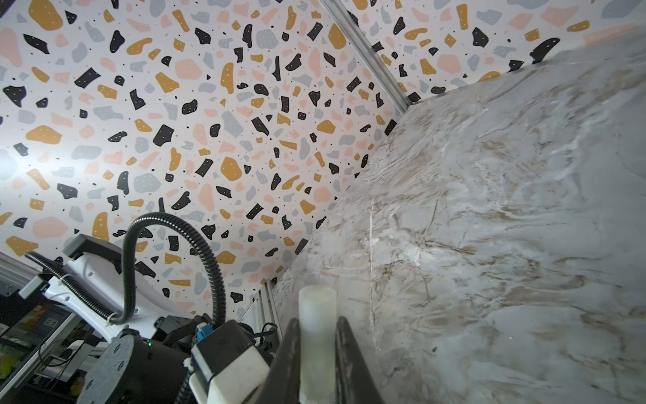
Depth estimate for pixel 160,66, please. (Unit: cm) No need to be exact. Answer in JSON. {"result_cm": 59}
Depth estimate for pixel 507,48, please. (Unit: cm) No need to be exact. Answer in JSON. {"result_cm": 48}
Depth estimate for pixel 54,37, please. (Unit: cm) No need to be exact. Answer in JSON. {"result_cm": 52}
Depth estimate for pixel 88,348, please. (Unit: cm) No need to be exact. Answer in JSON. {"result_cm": 66}
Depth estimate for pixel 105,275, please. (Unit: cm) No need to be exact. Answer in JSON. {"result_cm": 32}
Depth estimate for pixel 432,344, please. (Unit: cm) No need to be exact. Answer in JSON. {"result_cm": 27}
